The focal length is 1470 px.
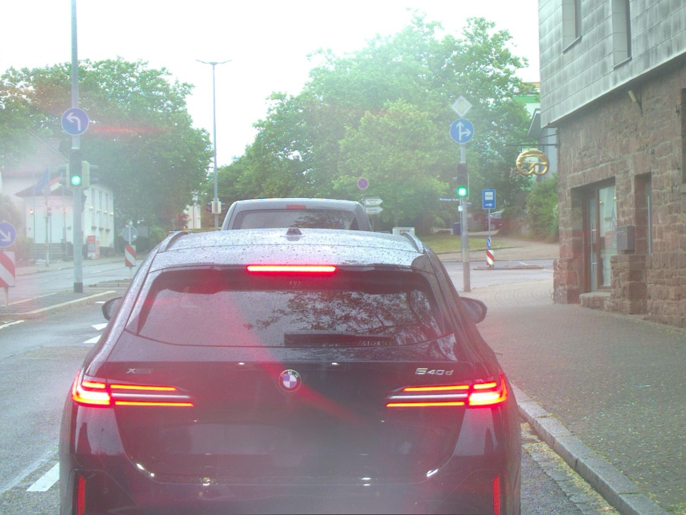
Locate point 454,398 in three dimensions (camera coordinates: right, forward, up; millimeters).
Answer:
(406, 5340, -508)

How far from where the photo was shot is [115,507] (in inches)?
210

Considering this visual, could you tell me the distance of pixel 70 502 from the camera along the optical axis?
5.31 metres

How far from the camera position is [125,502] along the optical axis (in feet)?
17.5

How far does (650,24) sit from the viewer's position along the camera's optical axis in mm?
20187

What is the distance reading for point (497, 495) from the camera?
533 centimetres

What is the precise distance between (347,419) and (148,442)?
0.73 metres

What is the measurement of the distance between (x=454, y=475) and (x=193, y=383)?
3.32 ft

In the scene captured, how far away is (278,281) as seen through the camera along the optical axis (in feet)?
18.5

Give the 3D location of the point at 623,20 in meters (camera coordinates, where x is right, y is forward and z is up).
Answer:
(4.12, 21.55, 3.45)

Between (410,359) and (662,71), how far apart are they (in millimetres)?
15090

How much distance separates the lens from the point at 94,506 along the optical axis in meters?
5.33

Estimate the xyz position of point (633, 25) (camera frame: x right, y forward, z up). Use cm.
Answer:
(426, 2145, 337)

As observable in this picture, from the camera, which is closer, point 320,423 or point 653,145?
point 320,423

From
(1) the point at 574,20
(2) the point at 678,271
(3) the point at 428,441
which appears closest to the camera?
(3) the point at 428,441

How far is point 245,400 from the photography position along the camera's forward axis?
5326 millimetres

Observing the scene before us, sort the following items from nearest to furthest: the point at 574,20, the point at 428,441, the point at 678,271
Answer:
1. the point at 428,441
2. the point at 678,271
3. the point at 574,20

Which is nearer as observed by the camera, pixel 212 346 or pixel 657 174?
pixel 212 346

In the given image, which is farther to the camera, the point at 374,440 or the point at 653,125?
the point at 653,125

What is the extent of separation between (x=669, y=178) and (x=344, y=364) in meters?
15.7

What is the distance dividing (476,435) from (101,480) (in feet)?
4.46

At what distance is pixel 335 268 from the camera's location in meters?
5.29

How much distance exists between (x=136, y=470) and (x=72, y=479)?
243mm
